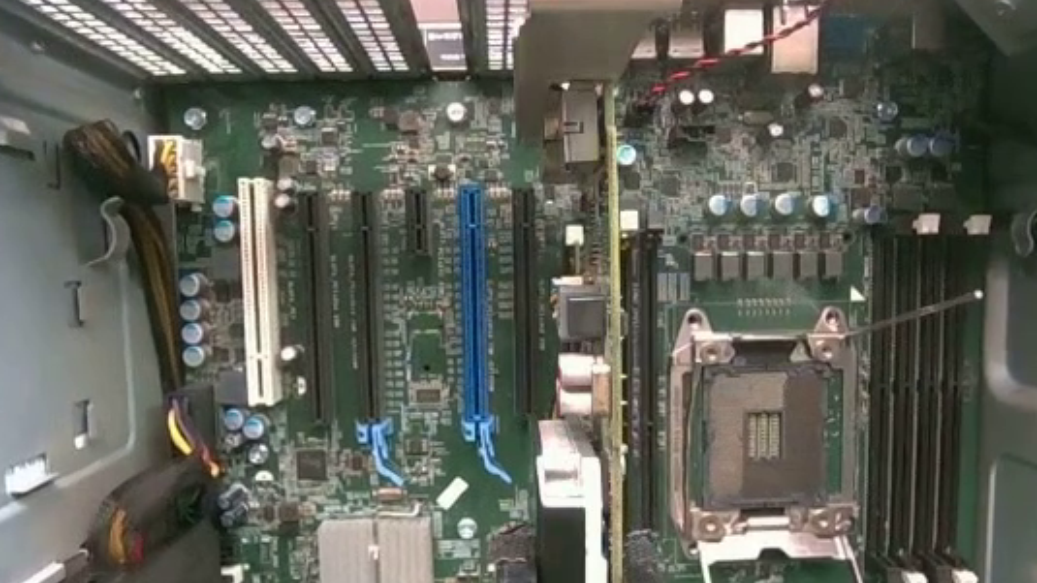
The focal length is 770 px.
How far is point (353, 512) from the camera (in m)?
0.31
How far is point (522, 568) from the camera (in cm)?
13.4
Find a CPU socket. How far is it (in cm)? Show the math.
Pixel: (760, 401)
Opposite edges: (762, 334), (762, 552)
Size in the image = 552 - 334 = 218 px
Physical size: about 8.7 cm
Depth = focal length * physical size / size in the image = 770 * 8.7 / 218 = 30.7 cm
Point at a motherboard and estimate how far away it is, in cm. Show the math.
Pixel: (396, 291)
Opposite edges: (183, 333), (975, 339)
Size in the image = sqrt((975 - 183)^2 + (339 - 333)^2) = 792 px
Physical size: about 31.7 cm
Depth = focal length * physical size / size in the image = 770 * 31.7 / 792 = 30.8 cm
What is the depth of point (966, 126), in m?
0.30
